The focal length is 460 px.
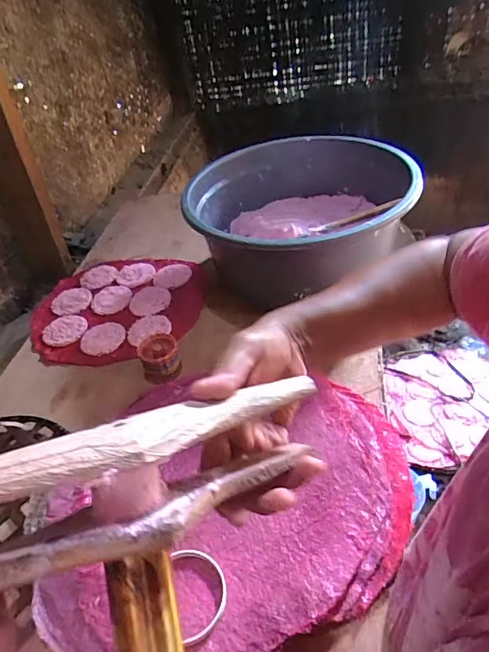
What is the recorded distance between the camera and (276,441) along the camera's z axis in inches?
13.38

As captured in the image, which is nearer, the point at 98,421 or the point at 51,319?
the point at 98,421

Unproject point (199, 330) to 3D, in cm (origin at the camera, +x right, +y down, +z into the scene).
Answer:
(-8.1, 0.9, 81.7)

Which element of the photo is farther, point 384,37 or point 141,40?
point 384,37

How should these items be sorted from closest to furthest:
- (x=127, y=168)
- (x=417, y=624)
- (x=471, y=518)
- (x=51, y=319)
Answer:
(x=471, y=518)
(x=417, y=624)
(x=51, y=319)
(x=127, y=168)

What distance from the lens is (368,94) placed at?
2.160m

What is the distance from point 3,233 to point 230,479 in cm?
97.0

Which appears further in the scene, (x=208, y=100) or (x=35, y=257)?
(x=208, y=100)

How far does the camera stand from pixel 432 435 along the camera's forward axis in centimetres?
114.8

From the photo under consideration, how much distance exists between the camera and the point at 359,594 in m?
0.459

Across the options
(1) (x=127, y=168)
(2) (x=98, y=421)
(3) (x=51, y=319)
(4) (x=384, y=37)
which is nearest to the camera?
(2) (x=98, y=421)

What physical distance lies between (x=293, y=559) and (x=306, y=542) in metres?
0.023

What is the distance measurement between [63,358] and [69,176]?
70.7 cm

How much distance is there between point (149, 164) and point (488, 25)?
1.562 meters

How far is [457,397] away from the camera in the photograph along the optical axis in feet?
4.062

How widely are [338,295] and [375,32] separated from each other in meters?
2.082

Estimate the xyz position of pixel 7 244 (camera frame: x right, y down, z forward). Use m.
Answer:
(-0.540, -0.186, 1.035)

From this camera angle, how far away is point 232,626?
1.459 feet

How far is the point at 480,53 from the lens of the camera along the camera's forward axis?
1.991 metres

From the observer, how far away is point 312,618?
436 mm

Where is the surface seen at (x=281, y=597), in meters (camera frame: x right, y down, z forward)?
(0.037, 0.272, 0.456)

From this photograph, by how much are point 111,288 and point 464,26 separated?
196.1cm

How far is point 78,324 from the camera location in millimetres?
877
